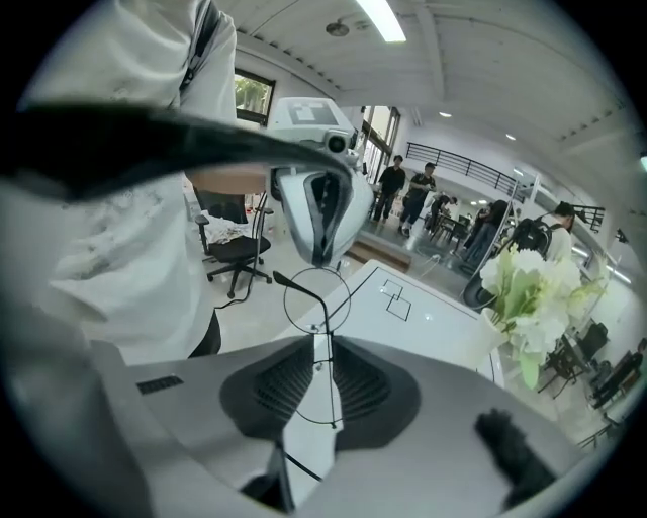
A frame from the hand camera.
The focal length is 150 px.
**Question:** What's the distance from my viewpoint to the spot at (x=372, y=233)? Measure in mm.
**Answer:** around 2941 mm

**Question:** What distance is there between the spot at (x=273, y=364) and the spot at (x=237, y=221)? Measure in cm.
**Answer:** around 160 cm

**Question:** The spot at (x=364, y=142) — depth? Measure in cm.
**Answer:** around 352 cm

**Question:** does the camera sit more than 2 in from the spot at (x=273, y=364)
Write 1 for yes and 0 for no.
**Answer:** 1

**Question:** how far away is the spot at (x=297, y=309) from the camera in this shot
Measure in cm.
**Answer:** around 130 cm

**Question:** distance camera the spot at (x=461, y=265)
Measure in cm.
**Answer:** around 248 cm

